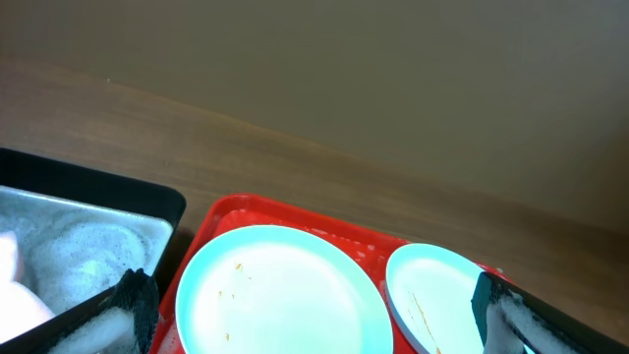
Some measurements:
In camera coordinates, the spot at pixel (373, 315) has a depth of 0.30 m.
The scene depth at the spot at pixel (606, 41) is 0.56 m.
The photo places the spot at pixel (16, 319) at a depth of 0.18 m.
